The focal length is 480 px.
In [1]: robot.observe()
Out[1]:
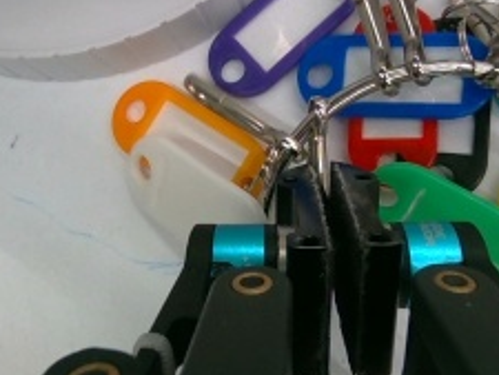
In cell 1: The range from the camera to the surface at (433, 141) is 0.115 metres.
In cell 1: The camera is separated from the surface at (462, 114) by 0.112 metres.
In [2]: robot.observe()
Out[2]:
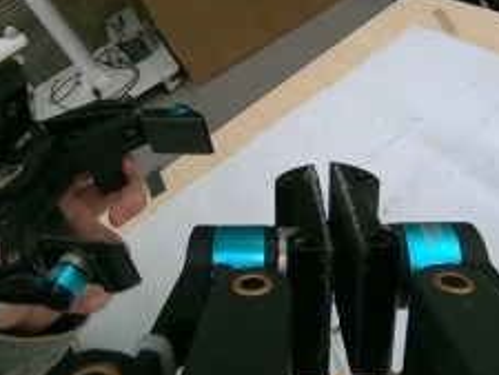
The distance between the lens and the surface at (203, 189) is 0.536 metres.
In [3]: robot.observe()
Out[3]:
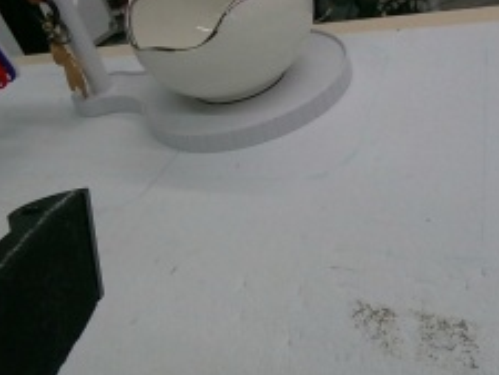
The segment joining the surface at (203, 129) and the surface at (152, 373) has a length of 0.174 metres.
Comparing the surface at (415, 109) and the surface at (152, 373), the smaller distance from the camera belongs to the surface at (152, 373).
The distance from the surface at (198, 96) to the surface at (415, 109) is 0.149 metres.
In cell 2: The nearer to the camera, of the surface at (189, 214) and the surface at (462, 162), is the surface at (462, 162).
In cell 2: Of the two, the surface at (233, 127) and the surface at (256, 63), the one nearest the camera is the surface at (233, 127).
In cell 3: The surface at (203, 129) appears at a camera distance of 0.335 metres.
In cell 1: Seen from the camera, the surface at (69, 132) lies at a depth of 0.140 metres.
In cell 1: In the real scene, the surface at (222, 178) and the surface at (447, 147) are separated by 0.057 metres, point to point.
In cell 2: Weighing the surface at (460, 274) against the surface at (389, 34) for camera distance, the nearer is the surface at (460, 274).
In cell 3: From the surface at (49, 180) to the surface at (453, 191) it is 0.281 metres.
